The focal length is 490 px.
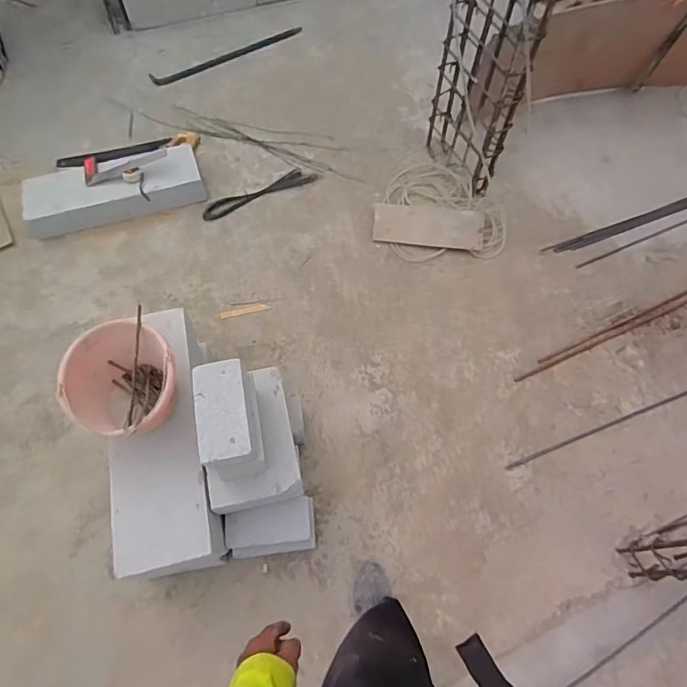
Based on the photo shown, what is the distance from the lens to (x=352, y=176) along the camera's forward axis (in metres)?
1.981

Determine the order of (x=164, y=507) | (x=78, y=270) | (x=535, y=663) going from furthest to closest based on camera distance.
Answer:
1. (x=78, y=270)
2. (x=535, y=663)
3. (x=164, y=507)

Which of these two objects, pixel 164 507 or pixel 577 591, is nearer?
pixel 164 507

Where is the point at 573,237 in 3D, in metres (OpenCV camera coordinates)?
(0.844, -0.388, 1.796)

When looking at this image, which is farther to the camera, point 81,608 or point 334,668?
point 81,608

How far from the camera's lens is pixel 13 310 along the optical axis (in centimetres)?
166.4

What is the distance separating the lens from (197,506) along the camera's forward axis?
1053 millimetres

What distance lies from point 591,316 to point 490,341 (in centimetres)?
36.0

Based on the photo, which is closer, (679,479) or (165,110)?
(679,479)

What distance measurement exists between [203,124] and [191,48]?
46.6 cm

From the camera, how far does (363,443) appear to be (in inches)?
56.59

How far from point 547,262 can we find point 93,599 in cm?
172.1

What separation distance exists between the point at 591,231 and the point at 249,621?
5.512ft

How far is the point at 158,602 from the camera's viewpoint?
1.262m

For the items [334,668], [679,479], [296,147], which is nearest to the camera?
[334,668]

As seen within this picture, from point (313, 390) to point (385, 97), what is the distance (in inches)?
56.20

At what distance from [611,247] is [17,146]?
232.8 centimetres

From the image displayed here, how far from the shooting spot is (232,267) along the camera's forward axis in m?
1.742

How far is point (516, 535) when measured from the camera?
1.311 metres

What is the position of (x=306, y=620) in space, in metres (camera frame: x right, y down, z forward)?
(-0.093, 0.701, 1.239)

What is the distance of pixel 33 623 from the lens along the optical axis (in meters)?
1.241

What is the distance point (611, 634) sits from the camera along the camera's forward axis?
1.212m

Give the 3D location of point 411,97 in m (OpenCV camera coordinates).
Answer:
(0.301, -1.093, 2.171)
